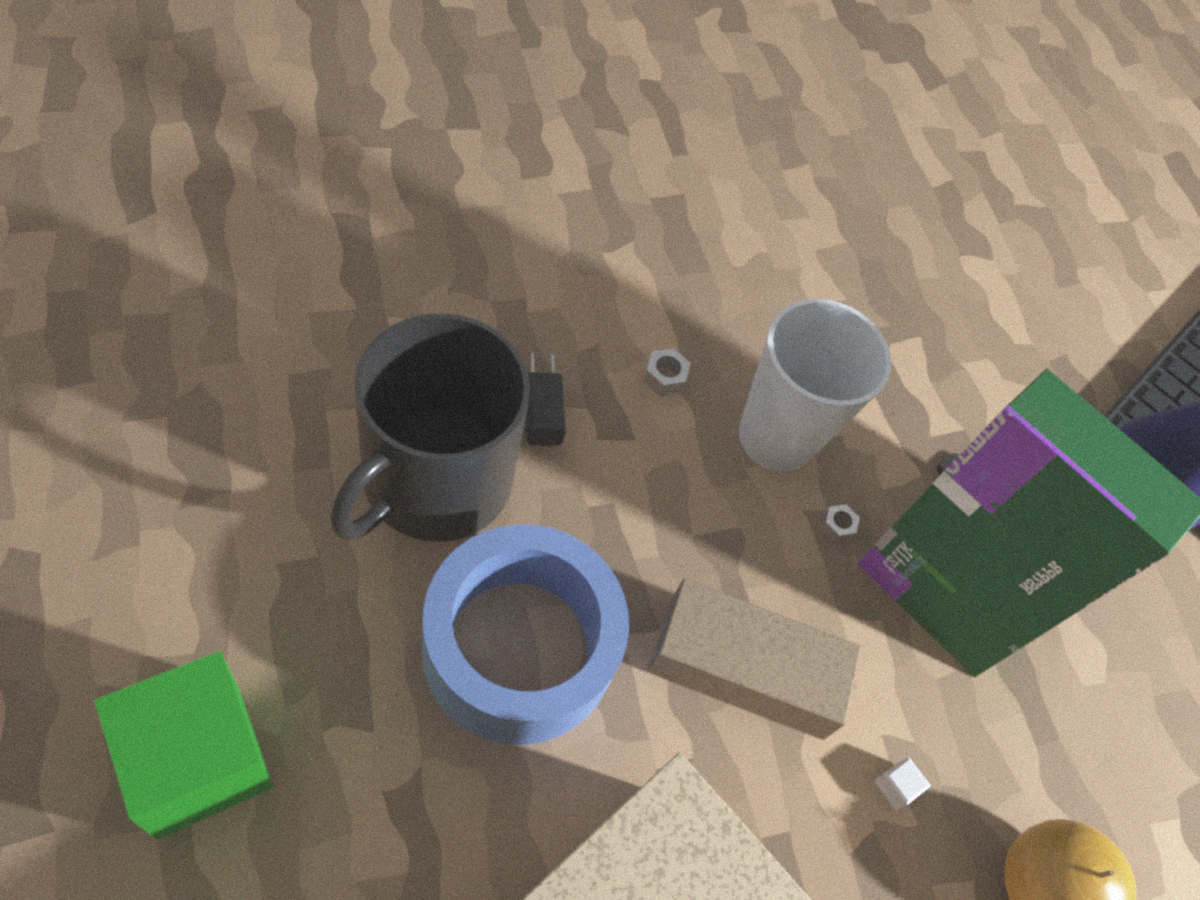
1. What's nearer the camera in this picture, point x=1030, y=872 or point x=543, y=397? Reply in plain English.
Between point x=1030, y=872 and point x=543, y=397, the lens is nearest to point x=1030, y=872.
2. Please tell me the depth of the cup located at x=822, y=366 as seen from the camera. Reply in plain English.
Along the camera's viewing axis, the cup located at x=822, y=366 is 63.6 centimetres out.
3. I want to know how far the cube located at x=183, y=746 is from the camera. Reply in plain English.
The depth of the cube located at x=183, y=746 is 46.5 centimetres.
4. How much is the distance from the cup located at x=822, y=366 to the cube located at x=183, y=746? Reply in plain English.
The direct distance between the cup located at x=822, y=366 and the cube located at x=183, y=746 works out to 40.8 centimetres.
5. Estimate how far from the lens the nut located at x=670, y=363 is. Reply in plain English.
The distance between the camera and the nut located at x=670, y=363 comes out to 67.3 centimetres.
6. depth from camera for point x=650, y=762
Reply in plain English.
Looking through the camera, point x=650, y=762 is about 55.2 centimetres away.
7. In three-dimensional space, how far apart are the nut located at x=670, y=363 and point x=602, y=692? Reply in plain English.
The distance from the nut located at x=670, y=363 to point x=602, y=692 is 23.4 centimetres.
8. I'd like to know the distance between point x=401, y=267 and point x=543, y=397. Reply in plain English.
Going straight from point x=401, y=267 to point x=543, y=397 covers 14.2 centimetres.
